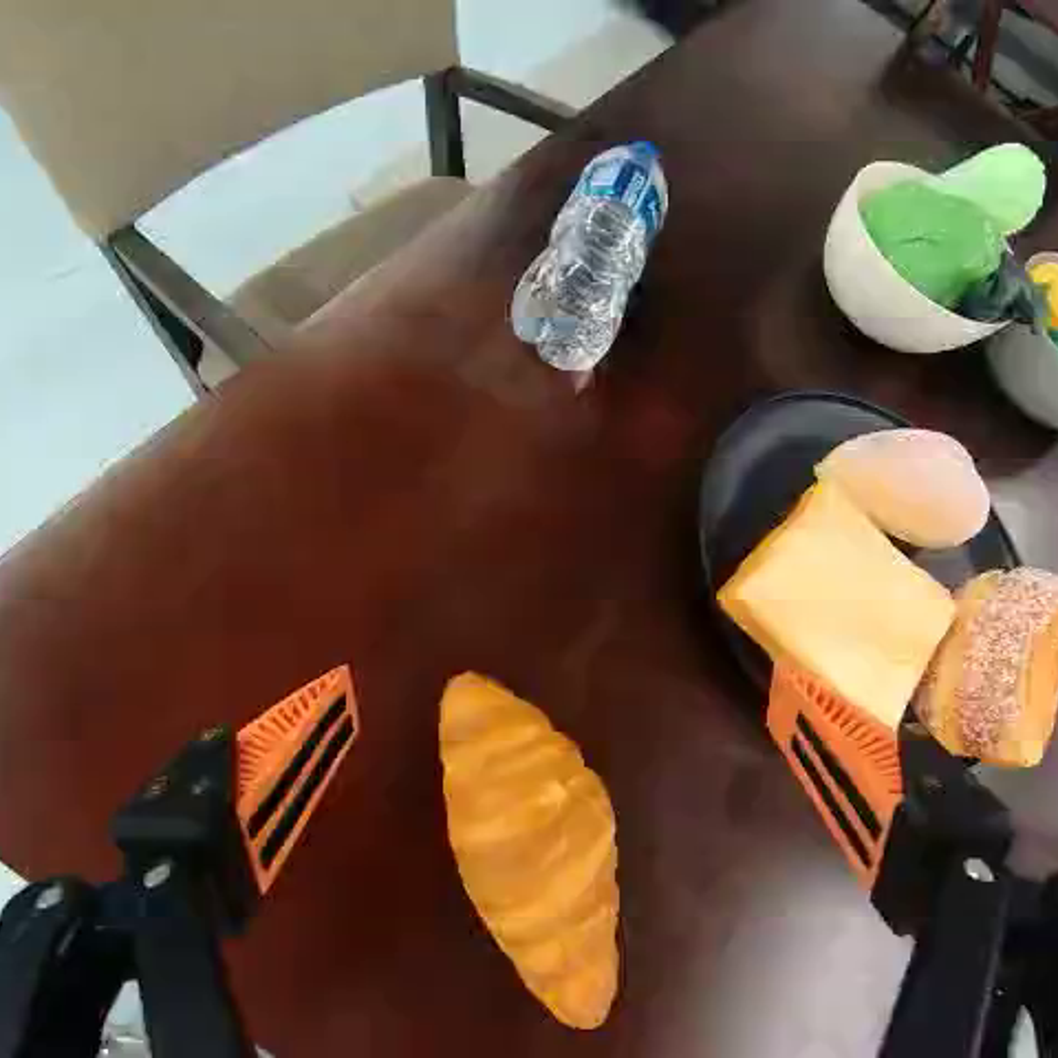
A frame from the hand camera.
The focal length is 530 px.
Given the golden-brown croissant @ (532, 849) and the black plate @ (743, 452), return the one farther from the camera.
the black plate
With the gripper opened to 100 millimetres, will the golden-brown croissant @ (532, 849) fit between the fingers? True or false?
true
